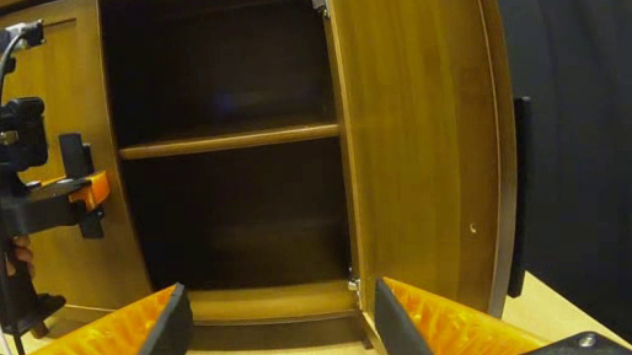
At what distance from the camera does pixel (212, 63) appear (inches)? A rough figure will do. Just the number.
30
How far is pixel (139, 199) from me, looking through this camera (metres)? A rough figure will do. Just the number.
0.50
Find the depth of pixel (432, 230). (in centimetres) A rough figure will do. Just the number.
25
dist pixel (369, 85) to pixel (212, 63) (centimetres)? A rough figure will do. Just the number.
54
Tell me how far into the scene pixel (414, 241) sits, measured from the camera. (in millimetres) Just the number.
280
